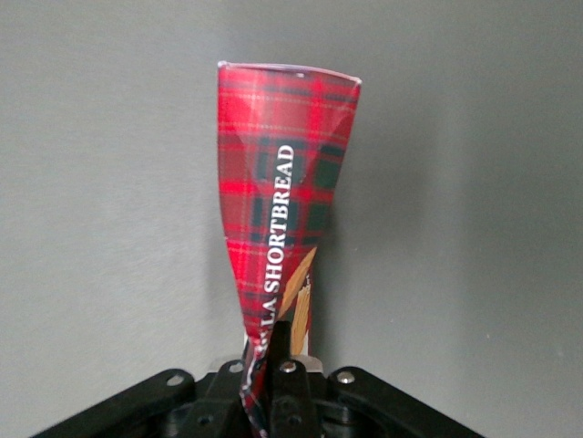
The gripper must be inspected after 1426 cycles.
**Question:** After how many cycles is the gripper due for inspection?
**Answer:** 1426 cycles

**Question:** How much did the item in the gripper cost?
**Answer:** Can't tell from the photo

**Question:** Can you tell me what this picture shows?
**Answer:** A black gripper holds a red tartan shortbread package in front of a plain grey surface.

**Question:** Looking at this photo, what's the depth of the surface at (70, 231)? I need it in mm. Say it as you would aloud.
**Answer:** two hundred eight millimetres

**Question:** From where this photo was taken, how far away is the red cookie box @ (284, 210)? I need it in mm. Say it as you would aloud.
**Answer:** one hundred six millimetres

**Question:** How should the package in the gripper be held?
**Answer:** Gently, to avoid crushing it

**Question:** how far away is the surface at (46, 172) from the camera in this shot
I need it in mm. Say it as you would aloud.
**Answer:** two hundred three millimetres

